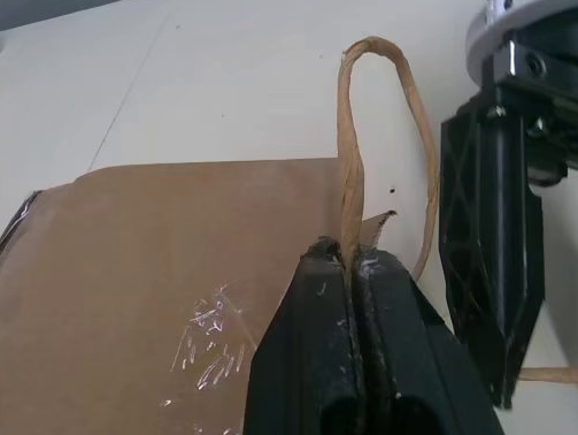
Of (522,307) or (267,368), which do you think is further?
(522,307)

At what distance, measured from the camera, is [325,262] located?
0.081 meters

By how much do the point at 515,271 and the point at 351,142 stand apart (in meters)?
0.047

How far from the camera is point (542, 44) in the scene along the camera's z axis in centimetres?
11.4

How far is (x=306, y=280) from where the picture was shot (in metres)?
0.076

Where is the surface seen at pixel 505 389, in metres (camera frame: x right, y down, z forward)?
(0.048, 0.039, 0.100)

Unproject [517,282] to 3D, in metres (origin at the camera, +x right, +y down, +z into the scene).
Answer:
(0.051, 0.015, 0.100)

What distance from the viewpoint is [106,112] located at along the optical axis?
42.7 centimetres

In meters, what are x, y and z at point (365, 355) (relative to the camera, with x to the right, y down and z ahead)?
(0.011, 0.020, 0.066)

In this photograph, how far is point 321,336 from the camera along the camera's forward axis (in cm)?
6.4

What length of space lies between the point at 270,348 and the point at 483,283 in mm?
61

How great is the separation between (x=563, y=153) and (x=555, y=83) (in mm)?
29

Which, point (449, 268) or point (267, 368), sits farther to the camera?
point (449, 268)

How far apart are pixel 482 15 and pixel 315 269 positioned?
3.96 inches

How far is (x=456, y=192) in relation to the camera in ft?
0.390

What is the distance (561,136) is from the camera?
12.2 cm

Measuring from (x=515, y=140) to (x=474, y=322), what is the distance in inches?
1.79

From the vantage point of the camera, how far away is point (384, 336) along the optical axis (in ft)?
0.209

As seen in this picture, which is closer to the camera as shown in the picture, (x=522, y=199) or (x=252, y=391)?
(x=252, y=391)

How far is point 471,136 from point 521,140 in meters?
0.012

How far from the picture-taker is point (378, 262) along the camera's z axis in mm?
80
